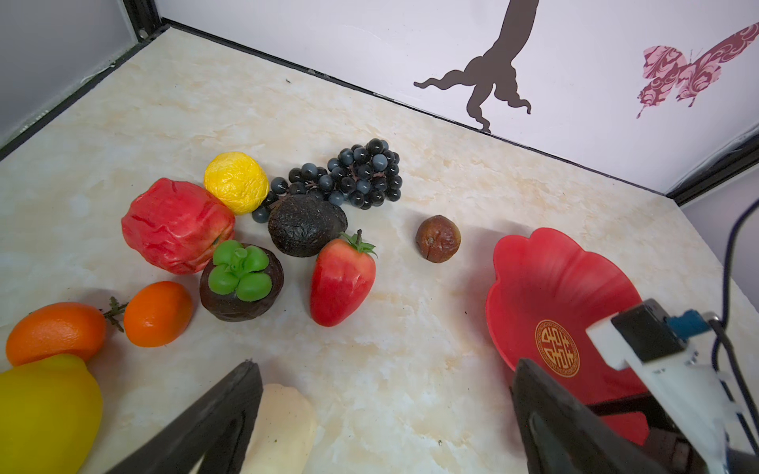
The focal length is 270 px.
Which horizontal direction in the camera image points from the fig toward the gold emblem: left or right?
right
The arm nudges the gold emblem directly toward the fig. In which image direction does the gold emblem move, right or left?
left
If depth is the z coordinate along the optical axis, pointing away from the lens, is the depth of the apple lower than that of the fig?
yes
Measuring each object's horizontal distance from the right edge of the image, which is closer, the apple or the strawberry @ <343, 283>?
the strawberry
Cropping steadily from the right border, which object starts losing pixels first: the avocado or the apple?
the avocado
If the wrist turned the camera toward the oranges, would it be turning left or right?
left
